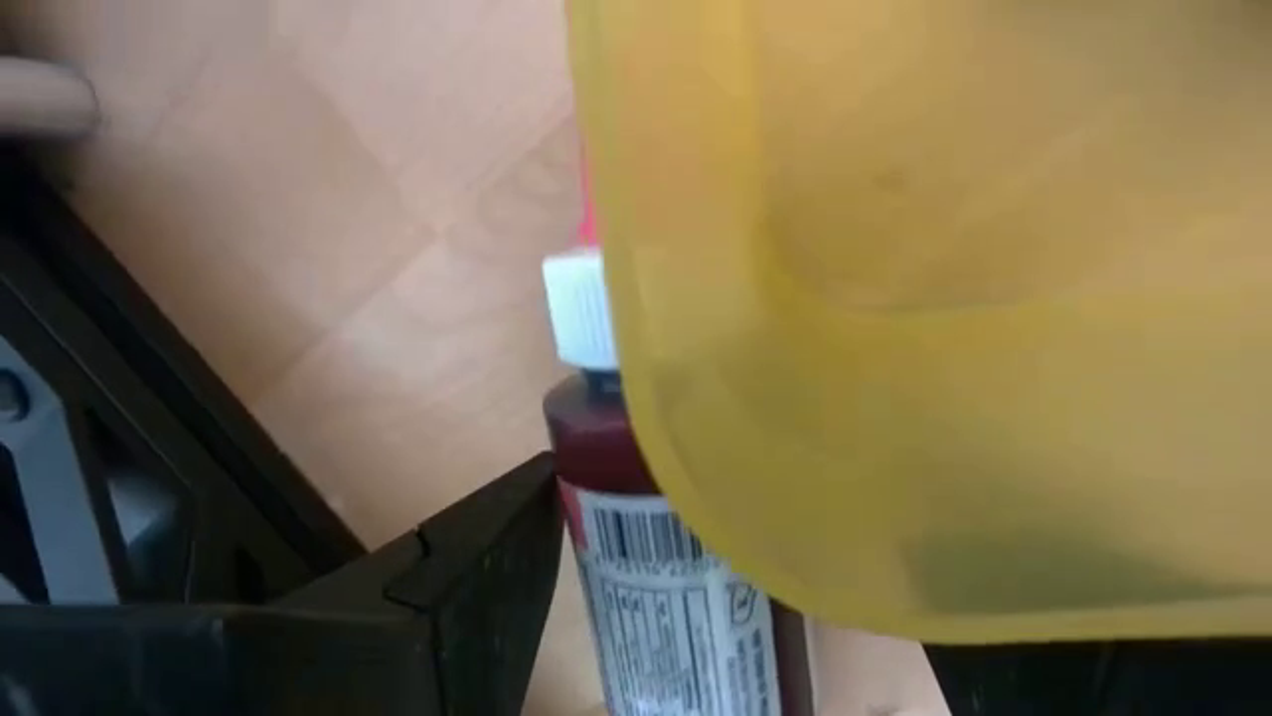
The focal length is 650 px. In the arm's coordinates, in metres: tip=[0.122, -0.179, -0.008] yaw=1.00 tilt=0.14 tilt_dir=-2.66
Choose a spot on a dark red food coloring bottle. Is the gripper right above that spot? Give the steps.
Dark red food coloring bottle: pixel (646, 537)
Going straight down, the gripper lands at: (701, 477)
Error right in the picture ~ -0.006 m
Error up in the picture ~ 0.004 m
Picture right, in the arm's axes = (cos(yaw), sin(yaw)) = (cos(1.00), sin(1.00)) = (0.540, 0.841)
Picture up, in the arm's axes = (-sin(yaw), cos(yaw)) = (-0.841, 0.540)
Move = error right * picture right + error up * picture up = -0.006 * (0.540, 0.841) + 0.004 * (-0.841, 0.540) = (-0.007, -0.003) m
Goal = tip + move = (0.122, -0.179) + (-0.007, -0.003) = (0.115, -0.182) m
Distance to move = sqrt((-0.007)**2 + (-0.003)**2) = 0.008 m
Lined up (within 0.02 m)? 0.008 < 0.02, so yes
